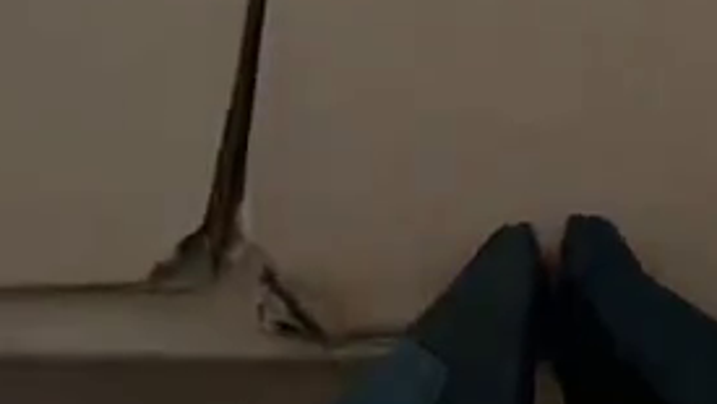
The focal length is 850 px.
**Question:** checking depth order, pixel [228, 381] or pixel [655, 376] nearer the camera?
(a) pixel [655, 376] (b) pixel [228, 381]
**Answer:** a

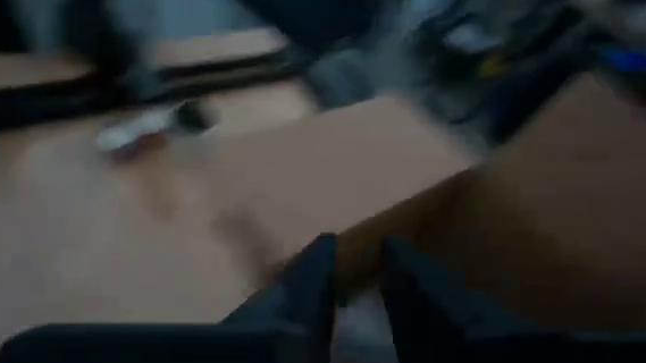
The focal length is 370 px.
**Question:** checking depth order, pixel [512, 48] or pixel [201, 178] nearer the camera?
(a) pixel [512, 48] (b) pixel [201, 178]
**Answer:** b

